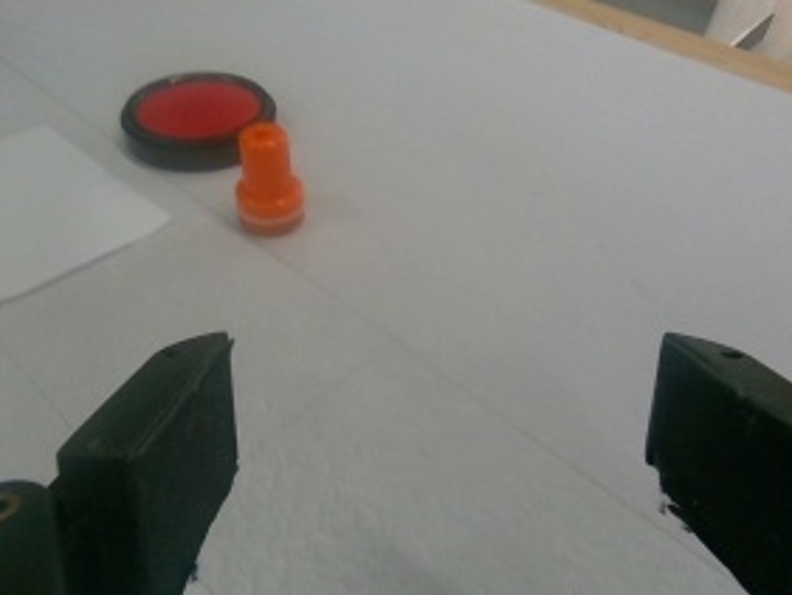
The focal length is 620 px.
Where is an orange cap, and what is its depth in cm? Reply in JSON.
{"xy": [271, 201], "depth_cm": 22.9}
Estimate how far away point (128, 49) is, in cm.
34.6
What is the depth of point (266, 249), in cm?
23.4
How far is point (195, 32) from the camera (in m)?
0.37
